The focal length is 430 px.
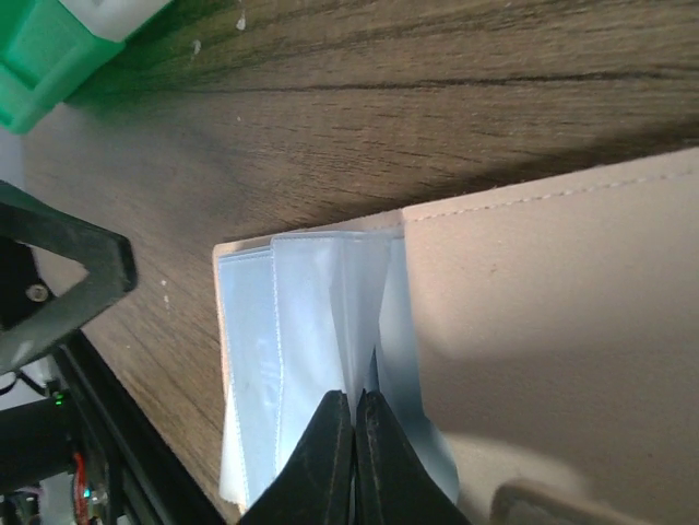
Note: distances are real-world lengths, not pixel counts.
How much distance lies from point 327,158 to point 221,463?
0.471ft

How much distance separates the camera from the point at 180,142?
0.184m

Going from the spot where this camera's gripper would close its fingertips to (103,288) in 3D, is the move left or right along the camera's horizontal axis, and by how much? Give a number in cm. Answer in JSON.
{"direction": "left", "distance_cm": 7.0}

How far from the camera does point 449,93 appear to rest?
0.290 ft

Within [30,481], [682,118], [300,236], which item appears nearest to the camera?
[682,118]

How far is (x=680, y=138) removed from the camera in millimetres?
62

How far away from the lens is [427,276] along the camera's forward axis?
93 millimetres

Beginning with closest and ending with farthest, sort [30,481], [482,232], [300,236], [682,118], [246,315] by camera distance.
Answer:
[682,118]
[482,232]
[300,236]
[246,315]
[30,481]

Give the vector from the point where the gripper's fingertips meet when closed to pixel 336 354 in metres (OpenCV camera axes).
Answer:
(-0.004, -0.012, 0.006)

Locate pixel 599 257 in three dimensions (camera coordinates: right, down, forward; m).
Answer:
(0.042, -0.001, 0.070)

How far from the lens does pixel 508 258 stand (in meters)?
0.081

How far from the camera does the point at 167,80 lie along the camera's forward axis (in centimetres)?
18.7

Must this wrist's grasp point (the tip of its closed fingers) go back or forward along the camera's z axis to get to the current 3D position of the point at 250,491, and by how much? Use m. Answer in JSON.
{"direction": "forward", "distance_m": 0.053}

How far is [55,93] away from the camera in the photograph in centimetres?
21.5

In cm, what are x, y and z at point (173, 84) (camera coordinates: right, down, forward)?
(-7.6, -7.7, 18.4)

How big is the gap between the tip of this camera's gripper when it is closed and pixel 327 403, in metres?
0.014

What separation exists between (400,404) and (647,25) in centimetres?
8.5

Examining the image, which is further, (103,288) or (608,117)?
(103,288)

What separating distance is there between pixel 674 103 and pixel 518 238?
1.20 inches

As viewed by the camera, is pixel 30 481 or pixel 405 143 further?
pixel 30 481

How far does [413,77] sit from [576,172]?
0.139ft

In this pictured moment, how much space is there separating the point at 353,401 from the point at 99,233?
8.2cm

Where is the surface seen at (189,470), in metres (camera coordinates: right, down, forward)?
(-0.079, 0.105, 0.212)

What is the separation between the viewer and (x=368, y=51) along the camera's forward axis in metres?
0.103

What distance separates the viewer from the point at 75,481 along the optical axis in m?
0.352

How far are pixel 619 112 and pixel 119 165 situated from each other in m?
0.251

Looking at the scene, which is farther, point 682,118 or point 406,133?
point 406,133
